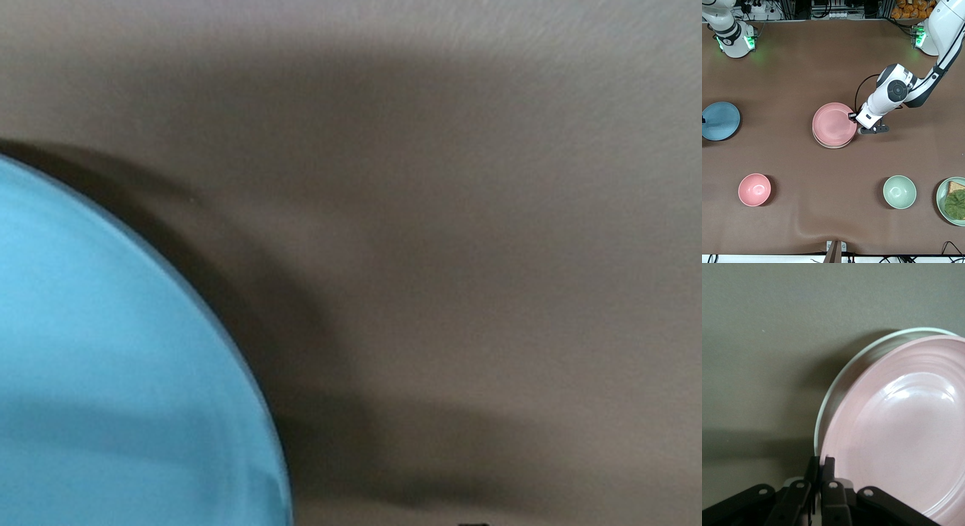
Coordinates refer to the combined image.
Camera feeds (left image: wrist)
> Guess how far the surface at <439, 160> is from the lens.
Roughly 15.6cm.
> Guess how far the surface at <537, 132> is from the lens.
Roughly 15.2cm.
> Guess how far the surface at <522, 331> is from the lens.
Roughly 16.7cm.
